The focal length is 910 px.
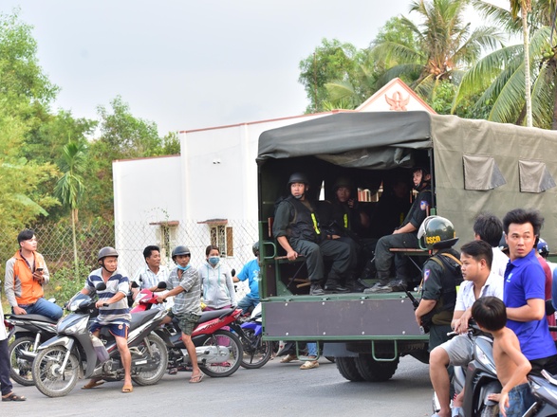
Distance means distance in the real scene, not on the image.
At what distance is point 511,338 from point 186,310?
6.59 meters

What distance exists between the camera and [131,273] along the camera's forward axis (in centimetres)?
2838

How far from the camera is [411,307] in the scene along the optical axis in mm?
9017

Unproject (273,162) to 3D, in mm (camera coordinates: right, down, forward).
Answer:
(-57, -550, 10852)

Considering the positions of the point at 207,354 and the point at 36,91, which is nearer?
the point at 207,354

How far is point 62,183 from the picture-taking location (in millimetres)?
42486

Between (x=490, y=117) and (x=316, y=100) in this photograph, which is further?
(x=316, y=100)

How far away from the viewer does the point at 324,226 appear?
431 inches

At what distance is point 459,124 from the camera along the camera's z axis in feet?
31.5

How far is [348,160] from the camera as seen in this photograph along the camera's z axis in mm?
10082

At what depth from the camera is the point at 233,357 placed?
1189 cm

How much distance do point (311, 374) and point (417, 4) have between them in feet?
92.3

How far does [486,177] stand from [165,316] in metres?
4.31

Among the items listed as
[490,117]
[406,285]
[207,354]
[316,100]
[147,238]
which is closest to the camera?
[406,285]

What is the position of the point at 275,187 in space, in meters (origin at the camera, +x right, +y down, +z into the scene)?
(-0.03, -0.26, 10.88)

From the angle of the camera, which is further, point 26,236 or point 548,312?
point 26,236

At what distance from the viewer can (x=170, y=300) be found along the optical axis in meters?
13.6

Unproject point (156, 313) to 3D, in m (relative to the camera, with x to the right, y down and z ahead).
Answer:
(-1.51, 1.29, 11.19)

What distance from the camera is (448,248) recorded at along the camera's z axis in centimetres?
732

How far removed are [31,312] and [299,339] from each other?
12.5 ft

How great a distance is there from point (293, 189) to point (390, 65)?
33.8m

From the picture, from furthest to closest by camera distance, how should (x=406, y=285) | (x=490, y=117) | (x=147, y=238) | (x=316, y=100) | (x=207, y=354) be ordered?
(x=316, y=100), (x=147, y=238), (x=490, y=117), (x=207, y=354), (x=406, y=285)

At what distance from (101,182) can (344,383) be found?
3871 centimetres
